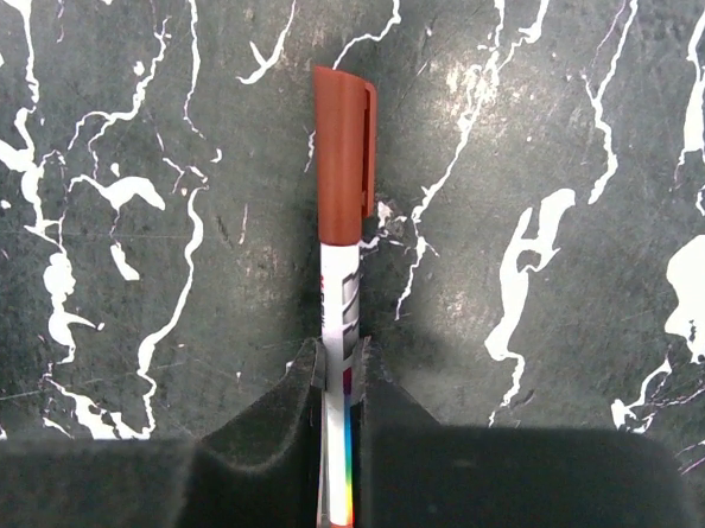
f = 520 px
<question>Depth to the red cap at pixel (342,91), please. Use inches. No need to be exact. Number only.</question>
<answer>5</answer>
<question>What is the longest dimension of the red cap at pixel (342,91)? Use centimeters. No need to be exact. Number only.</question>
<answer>4</answer>
